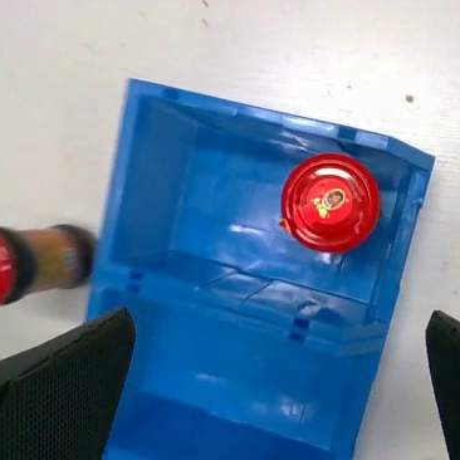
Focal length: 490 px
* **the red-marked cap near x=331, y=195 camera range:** 32.7 centimeters.
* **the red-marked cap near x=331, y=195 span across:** 6.4 centimeters.
